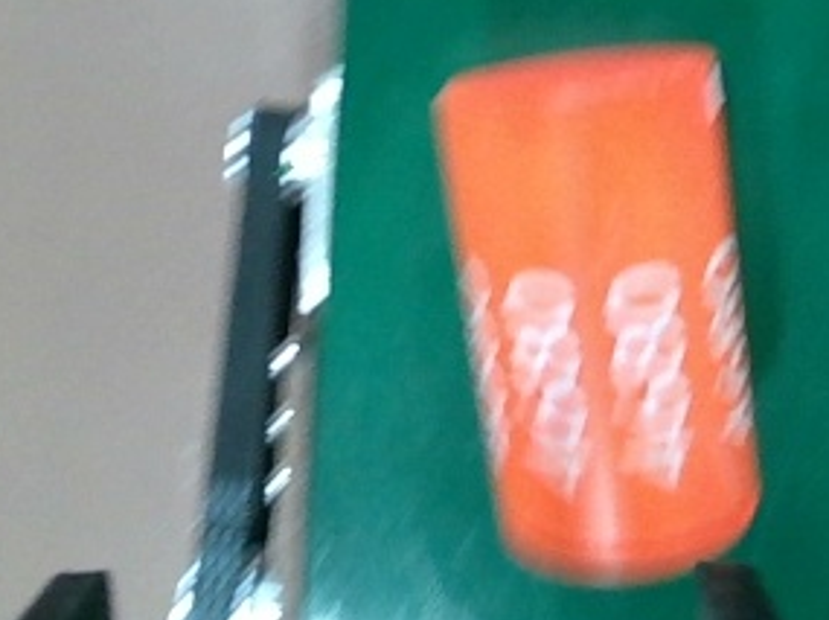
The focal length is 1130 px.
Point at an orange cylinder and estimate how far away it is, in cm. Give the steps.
Position in the image: (586, 181)
Edges: (469, 330), (741, 304)
Apparent size = √((741 − 469)² + (330 − 304)²) = 273 px
Actual size ≈ 4.6 cm
Distance = focal length × actual size / apparent size = 1130 × 4.6 / 273 = 19.0 cm
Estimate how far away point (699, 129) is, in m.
0.180
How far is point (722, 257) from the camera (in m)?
0.186
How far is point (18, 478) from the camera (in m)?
0.311
